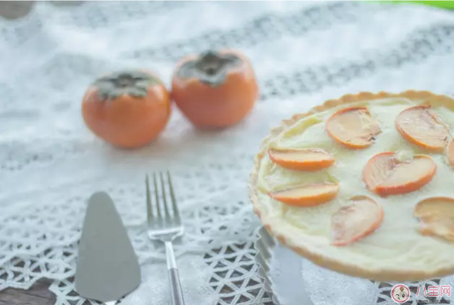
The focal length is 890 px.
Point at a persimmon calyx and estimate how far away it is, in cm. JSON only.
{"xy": [209, 67], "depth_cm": 79.5}
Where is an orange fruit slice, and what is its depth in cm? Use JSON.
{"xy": [397, 174], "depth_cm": 59.8}
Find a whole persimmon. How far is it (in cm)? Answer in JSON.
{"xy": [127, 108], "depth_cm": 74.9}
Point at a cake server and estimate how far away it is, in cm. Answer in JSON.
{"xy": [105, 254], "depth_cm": 63.0}
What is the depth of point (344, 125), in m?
0.651
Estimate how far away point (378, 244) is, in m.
0.560
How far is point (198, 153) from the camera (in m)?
0.761
